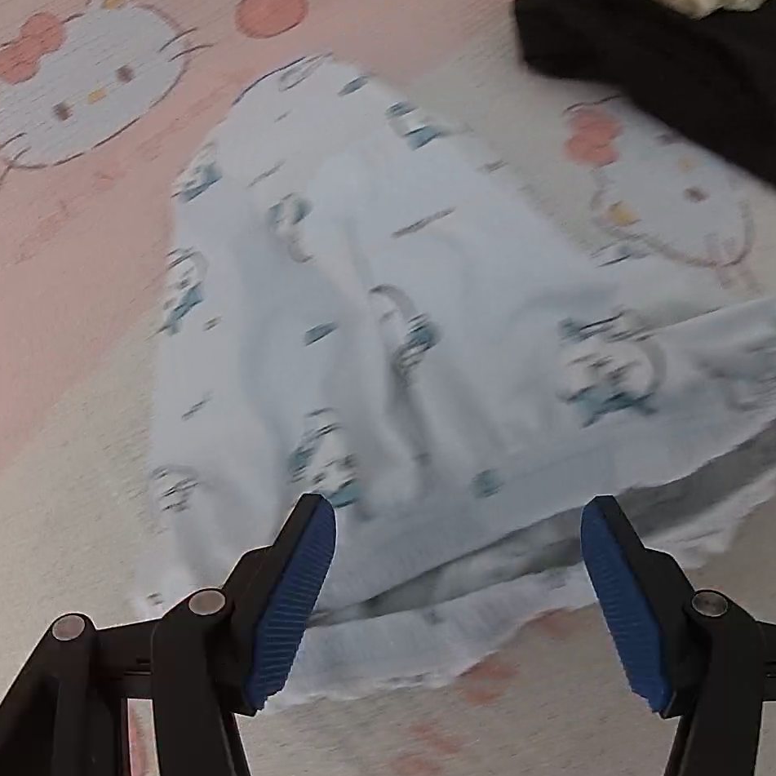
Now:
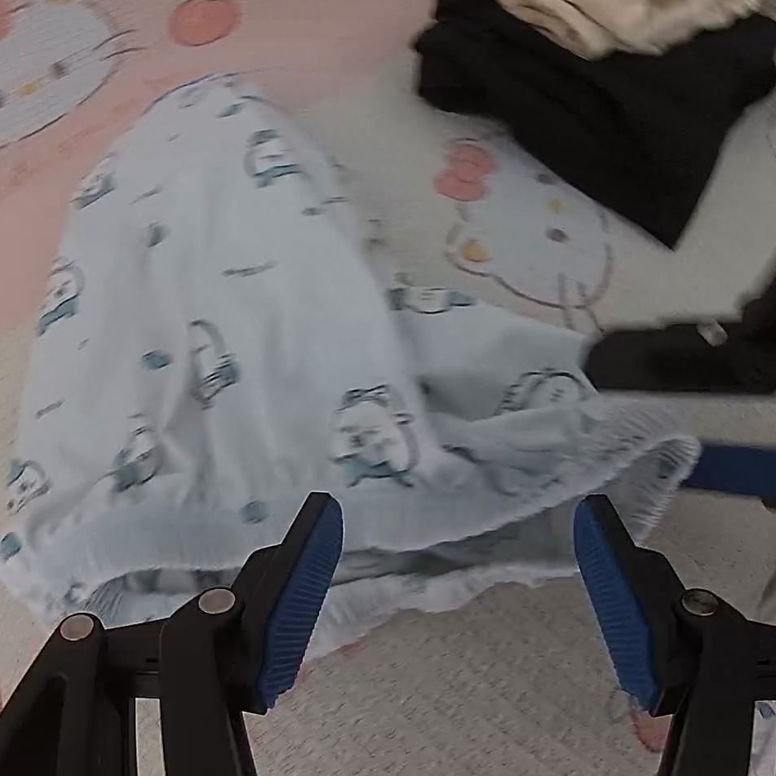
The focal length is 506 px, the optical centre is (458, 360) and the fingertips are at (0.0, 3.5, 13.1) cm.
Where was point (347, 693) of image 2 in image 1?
[556, 683]
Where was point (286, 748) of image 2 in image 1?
[493, 750]
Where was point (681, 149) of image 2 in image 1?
out of view
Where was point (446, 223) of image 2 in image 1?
[587, 189]
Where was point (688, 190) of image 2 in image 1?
out of view
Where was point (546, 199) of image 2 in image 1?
[675, 159]
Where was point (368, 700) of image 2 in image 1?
[578, 687]
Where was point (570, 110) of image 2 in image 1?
[686, 69]
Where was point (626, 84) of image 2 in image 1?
[735, 41]
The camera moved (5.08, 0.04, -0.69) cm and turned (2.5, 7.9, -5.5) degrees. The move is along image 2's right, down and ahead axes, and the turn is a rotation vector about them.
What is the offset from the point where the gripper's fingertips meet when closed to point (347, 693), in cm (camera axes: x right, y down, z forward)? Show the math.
Match in image 1: (556, 683)
Lens distortion: too large to triangulate
Depth by eye: about 18.1 cm
Right of the camera: about -4.9 cm
Down from the camera: about 14.5 cm
From the fingertips = (right, down, depth) - fingertips = (-4.9, 14.5, 18.1) - (0.0, 3.5, 13.1) = (-4.9, 11.0, 5.0) cm
If I closed now, would that point be between the fingertips? no
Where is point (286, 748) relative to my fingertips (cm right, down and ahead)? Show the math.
Match in image 1: (493, 750)
Lens distortion: too large to triangulate
Depth by eye: about 16.1 cm
Right of the camera: about -7.4 cm
Down from the camera: about 16.8 cm
From the fingertips = (right, down, depth) - fingertips = (-7.4, 16.8, 16.1) - (0.0, 3.5, 13.1) = (-7.4, 13.3, 3.0) cm
If I closed now, would that point be between the fingertips? no
